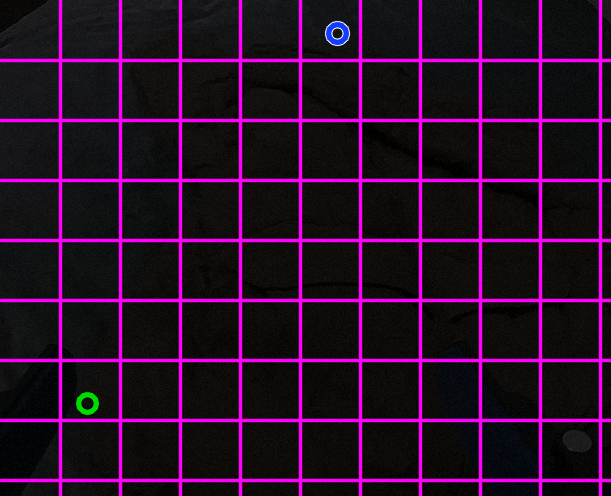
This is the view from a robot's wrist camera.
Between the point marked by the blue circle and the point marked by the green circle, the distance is 0.795 metres.
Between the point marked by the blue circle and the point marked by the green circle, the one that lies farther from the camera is the point marked by the blue circle.
